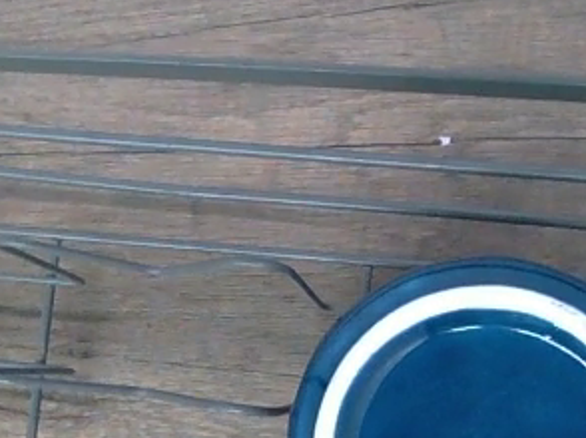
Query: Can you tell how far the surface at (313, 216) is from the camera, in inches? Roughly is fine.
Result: around 11 in
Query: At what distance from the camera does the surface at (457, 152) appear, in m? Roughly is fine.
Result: around 0.27 m
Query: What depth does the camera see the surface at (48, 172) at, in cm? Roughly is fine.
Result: around 28 cm
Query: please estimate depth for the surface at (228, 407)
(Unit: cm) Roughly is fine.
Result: around 27 cm
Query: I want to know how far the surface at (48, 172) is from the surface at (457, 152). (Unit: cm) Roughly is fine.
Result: around 14 cm
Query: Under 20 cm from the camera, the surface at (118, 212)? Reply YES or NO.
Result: NO
